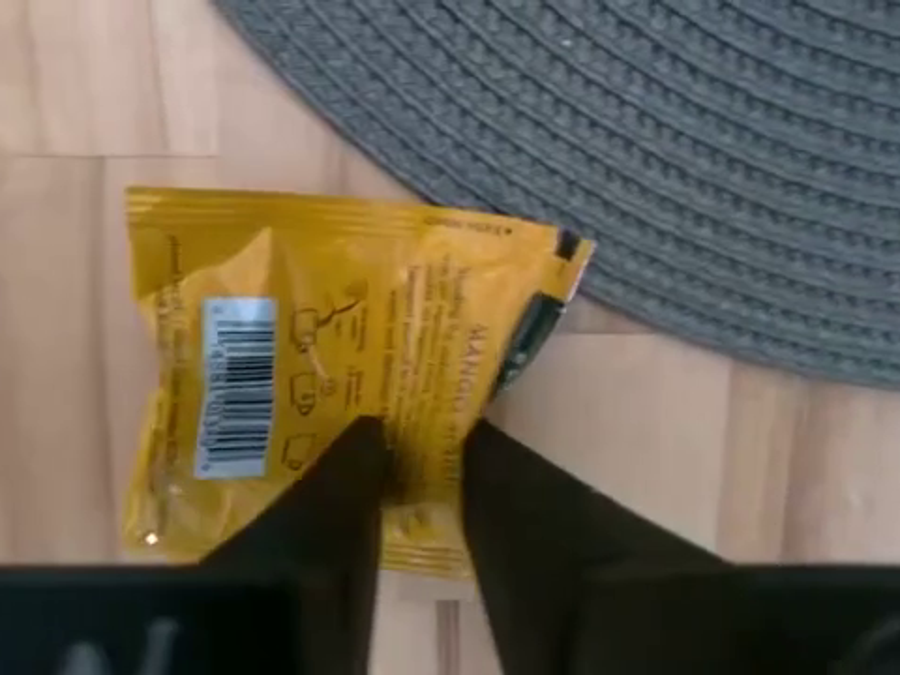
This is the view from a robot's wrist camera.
Sanity check: how long is the barcode really, in centimeters? Return JSON. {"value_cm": 2.7}
Depth of the yellow packet from the viewer, in centimeters? Return JSON. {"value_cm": 8.5}
What distance is the barcode from the camera at, in centimeters? Return JSON. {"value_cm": 8.5}
